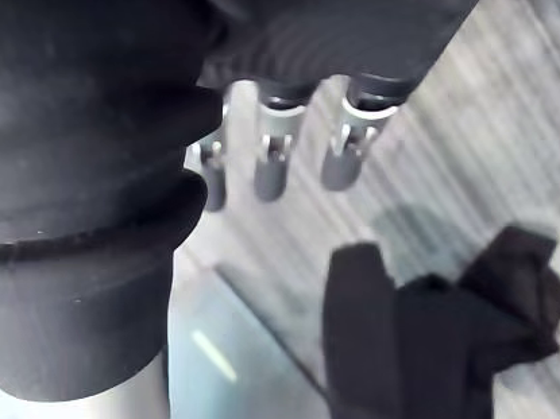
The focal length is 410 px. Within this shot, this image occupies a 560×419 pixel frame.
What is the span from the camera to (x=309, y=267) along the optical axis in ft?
2.198

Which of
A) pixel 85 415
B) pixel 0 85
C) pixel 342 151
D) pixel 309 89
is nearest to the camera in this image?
pixel 0 85

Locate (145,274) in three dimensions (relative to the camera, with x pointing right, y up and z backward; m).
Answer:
(-0.022, -0.010, -0.063)

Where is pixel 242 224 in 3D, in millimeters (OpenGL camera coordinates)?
(-63, -25, -673)

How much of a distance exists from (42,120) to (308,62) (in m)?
0.056

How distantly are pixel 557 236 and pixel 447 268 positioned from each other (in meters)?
0.127

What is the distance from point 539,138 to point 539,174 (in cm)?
4.3

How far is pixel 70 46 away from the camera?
0.137ft

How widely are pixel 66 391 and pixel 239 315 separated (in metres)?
0.673

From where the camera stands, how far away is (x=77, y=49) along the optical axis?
0.042 meters

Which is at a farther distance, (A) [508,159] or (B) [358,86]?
(A) [508,159]

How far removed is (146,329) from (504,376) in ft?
2.346

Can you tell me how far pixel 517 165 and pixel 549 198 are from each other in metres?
0.054

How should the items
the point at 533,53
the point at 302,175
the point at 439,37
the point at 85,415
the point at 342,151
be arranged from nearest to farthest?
the point at 85,415, the point at 439,37, the point at 342,151, the point at 533,53, the point at 302,175

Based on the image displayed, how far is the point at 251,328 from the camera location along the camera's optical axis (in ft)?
2.356

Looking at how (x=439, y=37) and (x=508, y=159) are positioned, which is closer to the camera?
(x=439, y=37)

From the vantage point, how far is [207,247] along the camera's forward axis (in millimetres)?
723

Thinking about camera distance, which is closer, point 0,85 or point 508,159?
point 0,85

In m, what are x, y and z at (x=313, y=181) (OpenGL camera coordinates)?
(0.046, 0.040, -0.595)

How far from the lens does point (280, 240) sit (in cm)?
66.3

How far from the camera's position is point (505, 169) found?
1.687 ft

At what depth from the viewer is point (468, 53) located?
18.64 inches

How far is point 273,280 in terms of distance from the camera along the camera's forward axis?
0.708 meters
